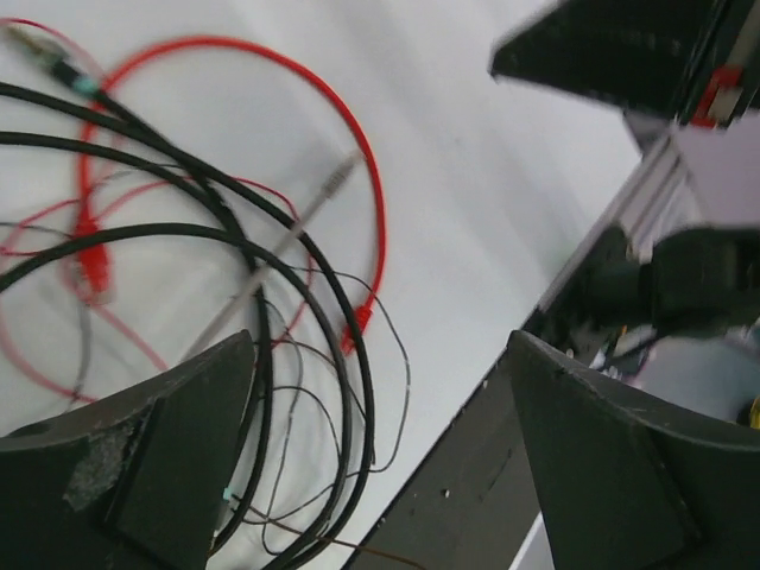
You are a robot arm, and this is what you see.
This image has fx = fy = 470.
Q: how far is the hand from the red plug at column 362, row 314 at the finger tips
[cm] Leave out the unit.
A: 17.5
